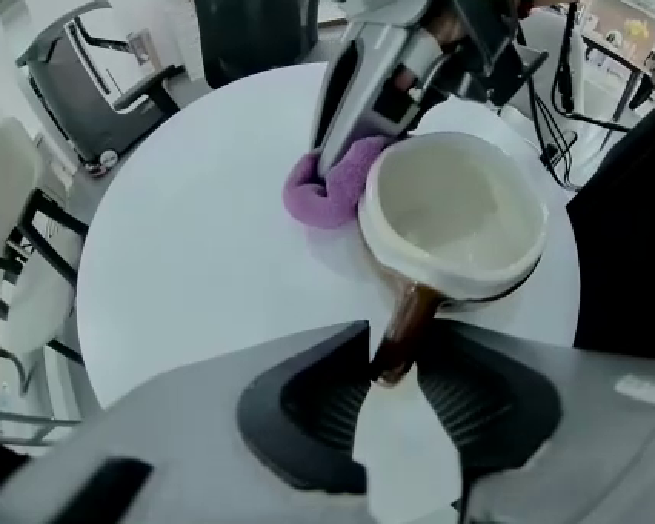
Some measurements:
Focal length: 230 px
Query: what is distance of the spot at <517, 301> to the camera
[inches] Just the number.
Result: 5
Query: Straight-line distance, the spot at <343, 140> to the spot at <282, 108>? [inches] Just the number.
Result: 8
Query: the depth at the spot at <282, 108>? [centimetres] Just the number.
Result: 26
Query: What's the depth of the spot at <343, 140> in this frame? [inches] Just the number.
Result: 4
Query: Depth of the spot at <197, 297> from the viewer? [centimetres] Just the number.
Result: 18
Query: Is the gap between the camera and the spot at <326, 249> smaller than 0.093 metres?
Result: No
